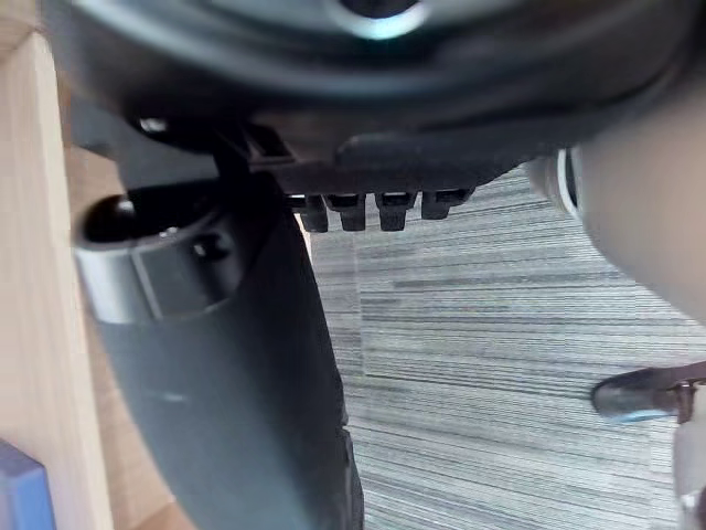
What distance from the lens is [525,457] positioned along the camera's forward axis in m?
0.580

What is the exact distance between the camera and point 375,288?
69.4 cm

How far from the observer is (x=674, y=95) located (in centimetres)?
6.2

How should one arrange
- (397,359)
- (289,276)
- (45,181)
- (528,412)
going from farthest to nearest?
(397,359) > (528,412) > (45,181) > (289,276)

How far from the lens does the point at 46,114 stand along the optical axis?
0.359m

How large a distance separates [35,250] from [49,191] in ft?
0.224

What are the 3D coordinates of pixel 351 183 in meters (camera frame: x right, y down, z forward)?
(-0.002, -0.022, 0.084)

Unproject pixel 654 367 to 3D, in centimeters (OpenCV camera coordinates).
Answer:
(43.9, 14.5, 48.9)

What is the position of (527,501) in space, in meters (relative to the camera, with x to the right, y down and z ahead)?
(0.297, 0.409, 0.582)

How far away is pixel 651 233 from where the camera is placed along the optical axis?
82mm

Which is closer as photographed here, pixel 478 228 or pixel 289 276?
pixel 289 276

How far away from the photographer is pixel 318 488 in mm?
77

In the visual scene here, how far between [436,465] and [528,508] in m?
0.168

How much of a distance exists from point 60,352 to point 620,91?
501 mm

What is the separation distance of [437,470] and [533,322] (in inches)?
13.78

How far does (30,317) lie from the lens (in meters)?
0.376

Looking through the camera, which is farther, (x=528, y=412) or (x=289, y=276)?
(x=528, y=412)

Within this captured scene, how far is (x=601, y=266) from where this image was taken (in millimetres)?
514

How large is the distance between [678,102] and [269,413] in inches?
3.90

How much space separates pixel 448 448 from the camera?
643 millimetres

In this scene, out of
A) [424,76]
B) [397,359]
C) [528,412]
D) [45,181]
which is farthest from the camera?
[397,359]

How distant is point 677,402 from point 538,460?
22.7cm

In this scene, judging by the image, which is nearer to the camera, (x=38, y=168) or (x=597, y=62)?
(x=597, y=62)
